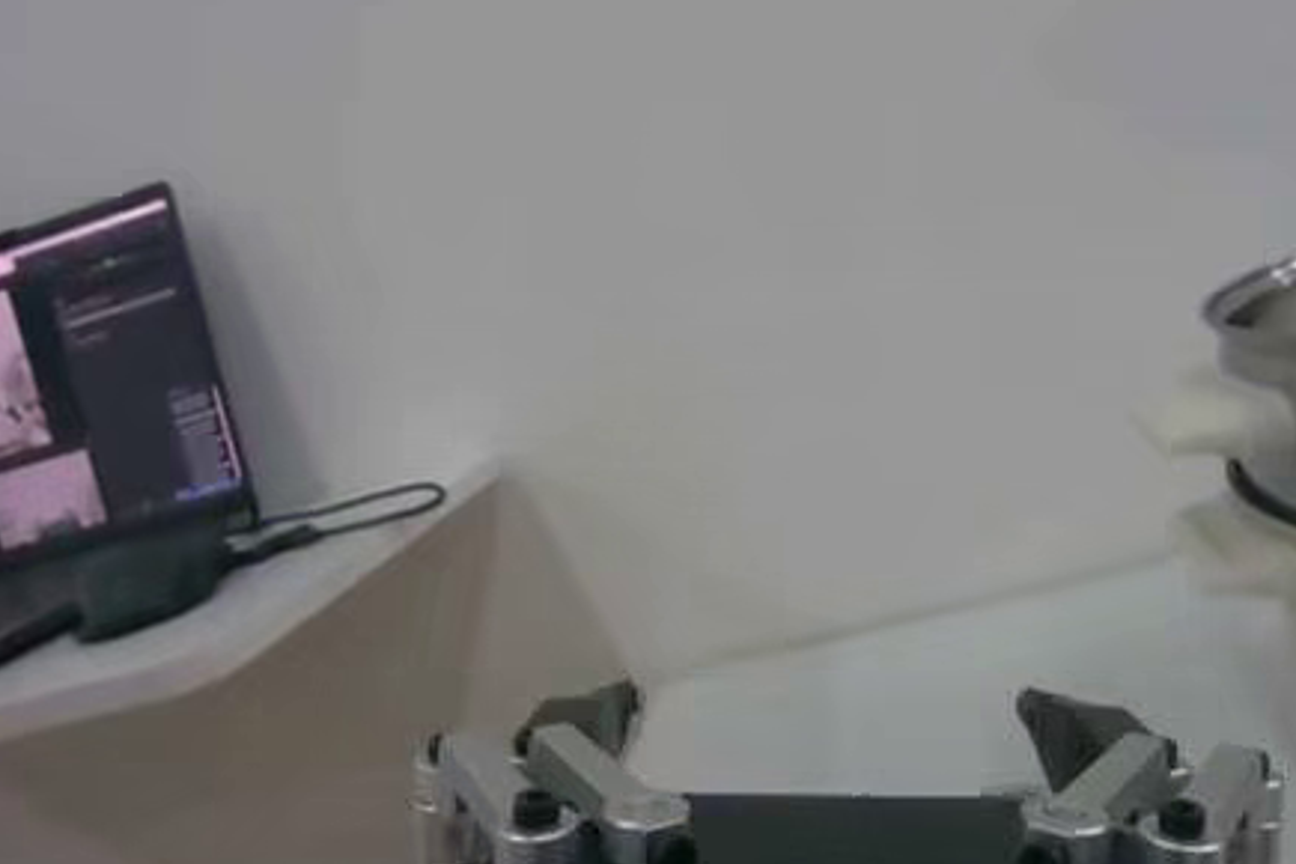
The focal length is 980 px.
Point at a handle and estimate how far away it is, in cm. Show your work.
Pixel: (1243, 558)
Endpoints: (1214, 591), (1261, 526)
Size in pixels = sqrt((1261 - 1214)**2 + (591 - 526)**2) = 80 px
Actual size ~ 3.3 cm
Depth = focal length * actual size / size in pixels = 980 * 3.3 / 80 = 40.4 cm
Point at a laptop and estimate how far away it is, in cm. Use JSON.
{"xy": [37, 442], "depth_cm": 71.8}
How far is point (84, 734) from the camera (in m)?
0.826
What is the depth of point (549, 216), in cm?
69.0
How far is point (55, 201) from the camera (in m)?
0.725
